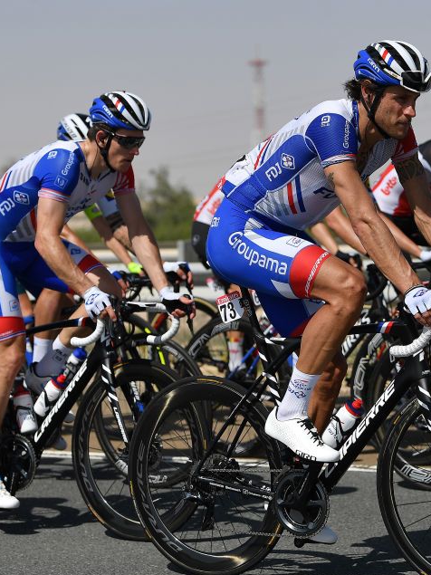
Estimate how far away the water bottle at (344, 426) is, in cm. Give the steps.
Endpoints: (359, 398), (327, 444)
Physical span ≈ 24.5 cm
Apparent span = √((359 - 327)² + (444 - 398)²) = 56 px
Focal length ≈ 1220 px
Distance from the camera = focal length · physical span / apparent span = 1220 · 24.5 / 56 = 533.8 cm
